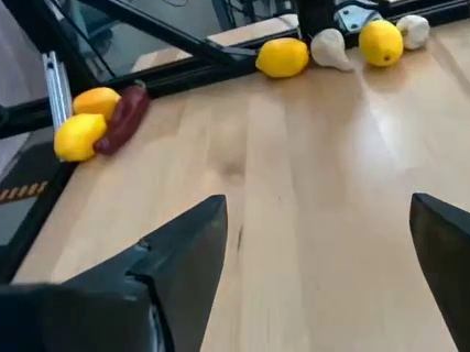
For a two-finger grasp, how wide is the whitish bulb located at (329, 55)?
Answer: Approx. 1.6 in.
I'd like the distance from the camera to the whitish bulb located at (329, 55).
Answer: Approx. 17.9 in.
